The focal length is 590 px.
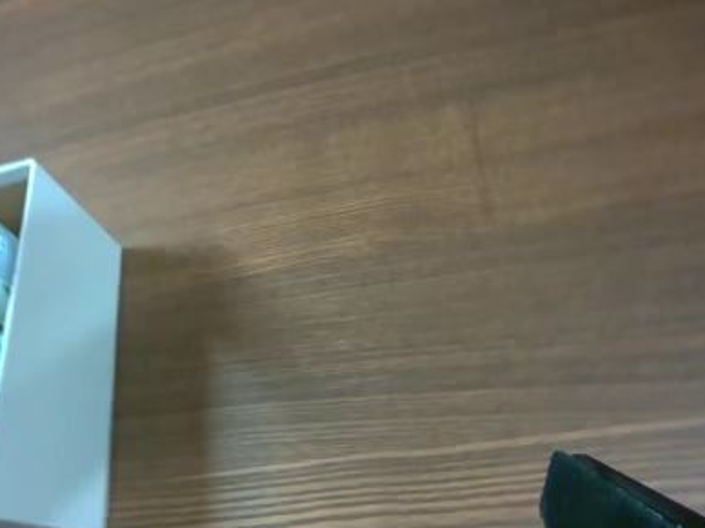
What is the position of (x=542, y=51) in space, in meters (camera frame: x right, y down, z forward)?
(0.126, -0.143, 0.414)

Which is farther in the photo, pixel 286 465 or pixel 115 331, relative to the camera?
pixel 115 331

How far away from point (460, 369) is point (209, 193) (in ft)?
0.675

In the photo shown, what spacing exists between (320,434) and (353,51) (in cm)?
28.3

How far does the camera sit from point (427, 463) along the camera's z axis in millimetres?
301

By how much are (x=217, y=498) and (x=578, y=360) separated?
20.0 cm

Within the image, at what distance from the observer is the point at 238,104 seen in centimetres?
44.0

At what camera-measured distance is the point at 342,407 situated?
0.320 meters

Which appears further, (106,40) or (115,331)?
(106,40)

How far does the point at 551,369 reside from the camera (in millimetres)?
314

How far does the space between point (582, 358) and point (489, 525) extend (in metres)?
0.095

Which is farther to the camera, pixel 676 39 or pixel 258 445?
pixel 676 39

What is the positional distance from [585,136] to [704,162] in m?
0.062

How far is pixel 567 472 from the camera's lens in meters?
0.093

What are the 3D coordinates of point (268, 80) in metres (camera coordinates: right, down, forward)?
(-0.065, -0.140, 0.446)

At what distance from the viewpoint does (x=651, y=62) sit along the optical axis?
1.296 feet

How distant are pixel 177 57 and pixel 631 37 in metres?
0.335

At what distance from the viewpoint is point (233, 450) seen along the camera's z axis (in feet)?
1.039

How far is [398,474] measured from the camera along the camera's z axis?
300 mm

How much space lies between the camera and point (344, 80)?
1.418ft

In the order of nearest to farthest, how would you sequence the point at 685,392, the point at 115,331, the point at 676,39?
the point at 685,392
the point at 115,331
the point at 676,39

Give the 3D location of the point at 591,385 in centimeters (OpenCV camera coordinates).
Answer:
(11.6, 6.0, 30.8)

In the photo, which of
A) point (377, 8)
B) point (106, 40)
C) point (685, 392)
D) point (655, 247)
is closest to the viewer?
point (685, 392)
